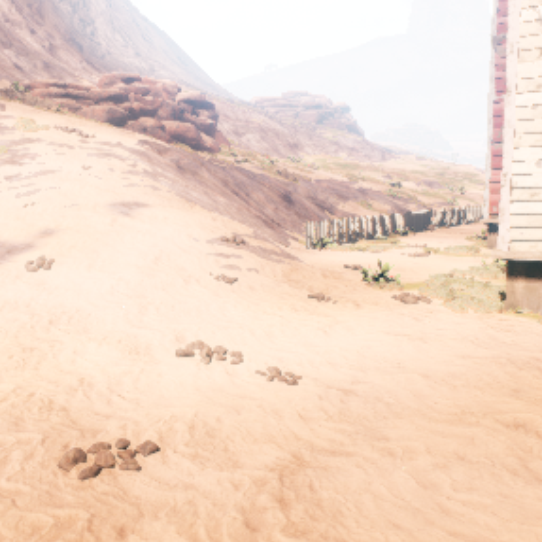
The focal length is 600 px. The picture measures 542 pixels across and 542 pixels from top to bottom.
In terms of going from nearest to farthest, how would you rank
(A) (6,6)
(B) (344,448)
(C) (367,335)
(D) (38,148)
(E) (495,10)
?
(B) (344,448) < (C) (367,335) < (D) (38,148) < (E) (495,10) < (A) (6,6)

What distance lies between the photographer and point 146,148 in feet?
75.7

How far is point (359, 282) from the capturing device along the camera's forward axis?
14075 millimetres

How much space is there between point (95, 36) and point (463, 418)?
71329 millimetres

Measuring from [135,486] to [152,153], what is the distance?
65.0 ft

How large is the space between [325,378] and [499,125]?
17.0 metres

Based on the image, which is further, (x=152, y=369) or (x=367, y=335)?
(x=367, y=335)

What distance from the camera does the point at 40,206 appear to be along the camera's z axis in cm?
1503

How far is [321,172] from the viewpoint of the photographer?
4148 cm

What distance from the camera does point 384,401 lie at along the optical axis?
6.30m

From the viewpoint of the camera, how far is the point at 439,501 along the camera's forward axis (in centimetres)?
432

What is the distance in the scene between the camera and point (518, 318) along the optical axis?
10.5 m

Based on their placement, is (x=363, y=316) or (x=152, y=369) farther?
(x=363, y=316)

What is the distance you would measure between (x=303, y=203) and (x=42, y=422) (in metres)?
27.3

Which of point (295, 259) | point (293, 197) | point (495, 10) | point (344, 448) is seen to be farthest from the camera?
point (293, 197)

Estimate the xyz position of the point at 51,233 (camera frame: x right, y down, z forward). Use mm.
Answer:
(-5077, -866, 13241)

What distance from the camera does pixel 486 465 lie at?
487 cm

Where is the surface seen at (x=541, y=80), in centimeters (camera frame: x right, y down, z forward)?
(410, -299, 1027)

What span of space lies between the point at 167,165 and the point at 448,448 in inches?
740

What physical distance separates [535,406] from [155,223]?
33.6 feet

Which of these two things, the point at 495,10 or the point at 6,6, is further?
the point at 6,6

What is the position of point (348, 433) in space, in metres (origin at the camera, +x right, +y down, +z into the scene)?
(0.62, 1.41, 5.41)

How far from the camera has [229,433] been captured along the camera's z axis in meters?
5.15
